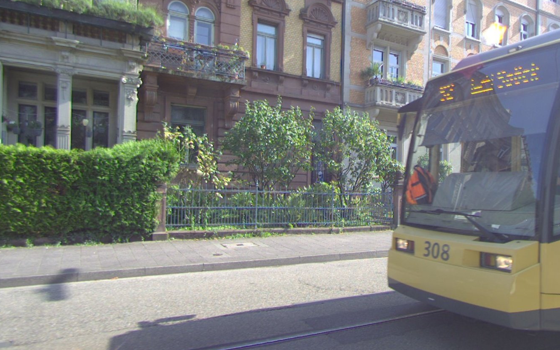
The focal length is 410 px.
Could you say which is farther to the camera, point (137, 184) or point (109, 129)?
point (109, 129)

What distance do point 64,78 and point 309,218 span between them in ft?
26.8

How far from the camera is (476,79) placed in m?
5.11

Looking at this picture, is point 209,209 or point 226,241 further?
point 209,209

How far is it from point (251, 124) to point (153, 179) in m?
4.04

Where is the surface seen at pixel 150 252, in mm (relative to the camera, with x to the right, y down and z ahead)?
(-2514, 1479, 8390)

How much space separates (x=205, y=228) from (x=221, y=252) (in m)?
1.87

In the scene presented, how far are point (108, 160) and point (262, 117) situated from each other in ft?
17.1

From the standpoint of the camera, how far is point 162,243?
9407 mm

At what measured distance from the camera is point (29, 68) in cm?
1414

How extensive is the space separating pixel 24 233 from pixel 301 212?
6588 millimetres

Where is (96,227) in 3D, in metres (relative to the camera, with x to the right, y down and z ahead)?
(-3.99, 1.11, 9.51)

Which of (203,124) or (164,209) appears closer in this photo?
(164,209)

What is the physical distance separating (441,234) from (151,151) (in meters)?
7.25

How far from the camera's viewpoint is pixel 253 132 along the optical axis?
12.6 metres

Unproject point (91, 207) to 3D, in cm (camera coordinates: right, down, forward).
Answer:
(-405, 68, 936)

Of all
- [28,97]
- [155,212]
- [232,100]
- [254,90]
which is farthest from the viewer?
[254,90]

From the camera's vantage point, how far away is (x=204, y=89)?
16.7 m

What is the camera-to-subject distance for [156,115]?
15895 mm

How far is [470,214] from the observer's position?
4665 mm

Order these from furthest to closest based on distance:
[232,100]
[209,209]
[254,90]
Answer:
[254,90]
[232,100]
[209,209]

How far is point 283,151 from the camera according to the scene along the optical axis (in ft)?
47.7

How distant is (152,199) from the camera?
990 centimetres
